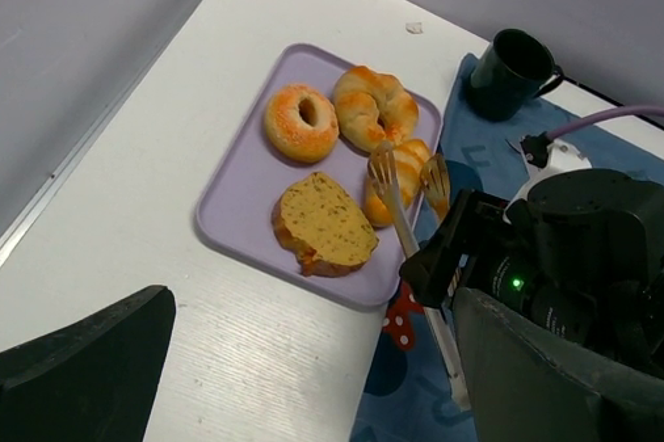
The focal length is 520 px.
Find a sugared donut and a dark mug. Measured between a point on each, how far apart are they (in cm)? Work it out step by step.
Sugared donut: pixel (301, 121), depth ≈ 56.5 cm
Dark mug: pixel (516, 71), depth ≈ 68.3 cm
Offset in the image plane ≈ 29.6 cm
Depth offset = 68.3 - 56.5 = 11.8 cm
Distance = sqrt(offset in the image plane^2 + depth offset^2) = sqrt(29.6^2 + 11.8^2) = 31.9 cm
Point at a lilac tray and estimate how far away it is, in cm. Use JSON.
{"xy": [251, 177], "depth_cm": 55.3}
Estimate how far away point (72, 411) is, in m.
0.10
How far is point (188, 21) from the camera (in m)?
0.63
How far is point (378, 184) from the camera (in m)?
0.53
